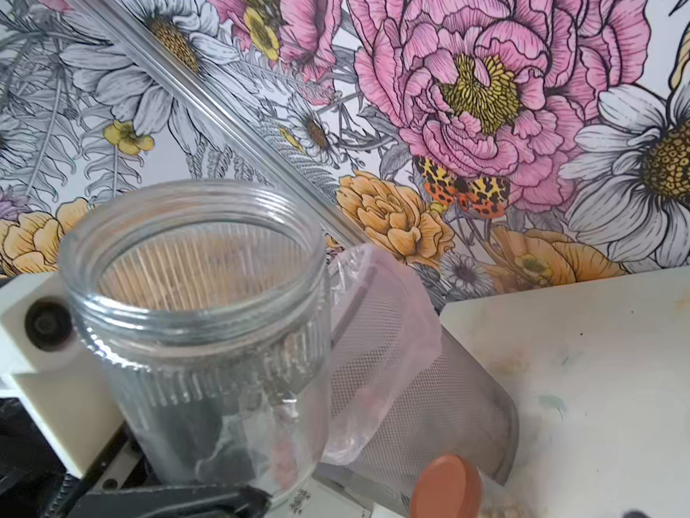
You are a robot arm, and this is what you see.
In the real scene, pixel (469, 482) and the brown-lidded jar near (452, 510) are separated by 2.8 centimeters, point to point.
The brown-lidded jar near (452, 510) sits 33.5 centimeters from the camera.
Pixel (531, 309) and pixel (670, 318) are 22.6 centimeters apart.
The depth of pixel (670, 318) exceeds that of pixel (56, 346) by 19.1 centimeters.
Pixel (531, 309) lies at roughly 59.6 centimeters from the camera.
